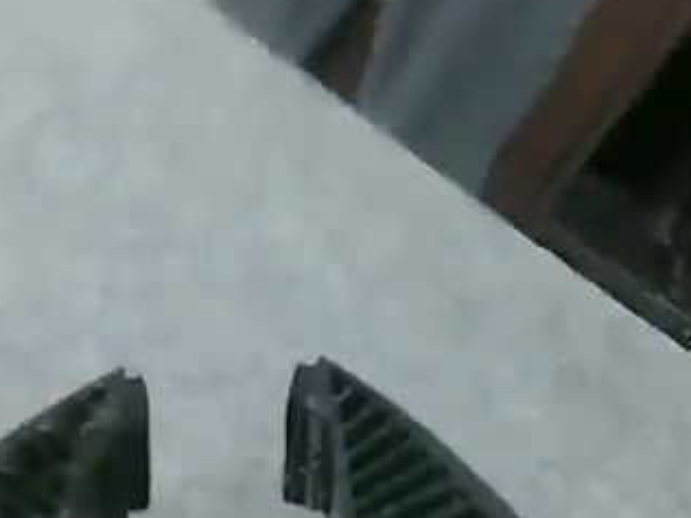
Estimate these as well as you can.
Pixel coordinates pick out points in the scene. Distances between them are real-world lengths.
The estimated distance from the spot at (x=427, y=245) to the spot at (x=661, y=298) is 1125 mm.
The depth of the spot at (x=639, y=505) is 457 mm.
Checking the spot at (x=333, y=440) against the spot at (x=427, y=245), the one with less depth is the spot at (x=333, y=440).
The depth of the spot at (x=661, y=298) is 1548 mm.
